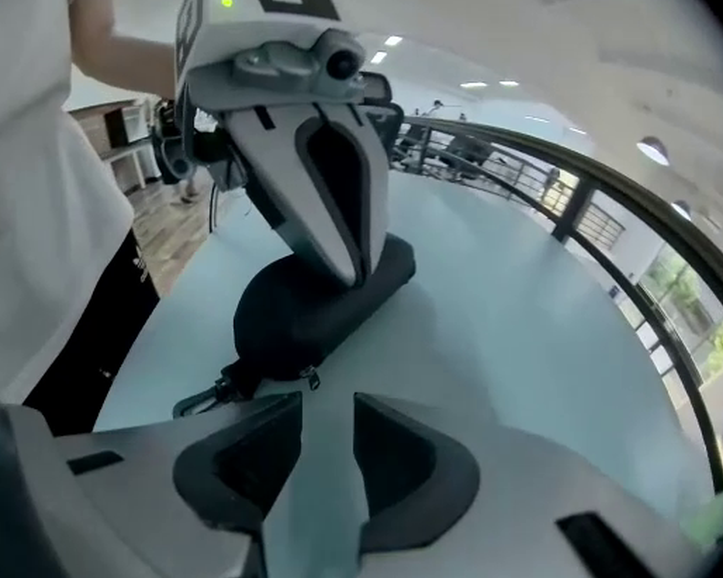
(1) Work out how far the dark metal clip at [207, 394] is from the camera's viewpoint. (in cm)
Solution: 10.6 centimetres
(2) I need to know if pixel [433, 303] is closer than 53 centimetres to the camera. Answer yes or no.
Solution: yes
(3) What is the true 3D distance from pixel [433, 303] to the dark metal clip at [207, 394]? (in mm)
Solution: 209 millimetres
